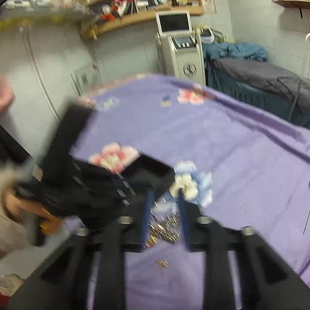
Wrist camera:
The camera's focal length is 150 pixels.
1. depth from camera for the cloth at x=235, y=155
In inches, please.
About 12.3 inches from the camera.
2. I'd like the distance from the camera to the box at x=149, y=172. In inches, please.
About 13.4 inches from the camera.
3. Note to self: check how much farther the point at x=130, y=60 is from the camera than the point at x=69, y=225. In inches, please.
Something like 52.6 inches.
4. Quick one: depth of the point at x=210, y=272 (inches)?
1.6 inches.
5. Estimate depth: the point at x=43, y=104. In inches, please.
I'd estimate 31.4 inches.
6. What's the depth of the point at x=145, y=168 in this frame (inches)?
It's 13.8 inches away.
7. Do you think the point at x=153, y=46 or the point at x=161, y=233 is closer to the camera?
The point at x=161, y=233 is nearer.
